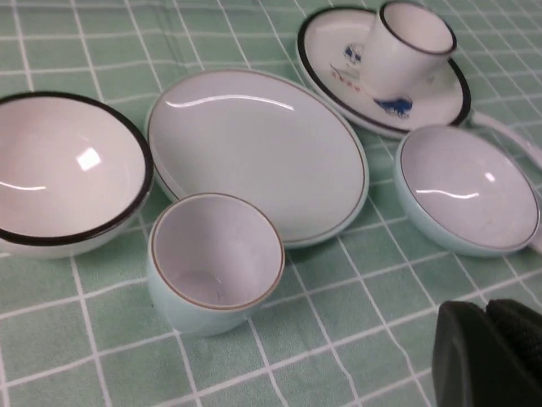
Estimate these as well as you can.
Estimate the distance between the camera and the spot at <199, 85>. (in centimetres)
~42.2 centimetres

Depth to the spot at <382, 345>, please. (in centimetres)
~35.0 centimetres

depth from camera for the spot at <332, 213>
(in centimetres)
~38.7 centimetres

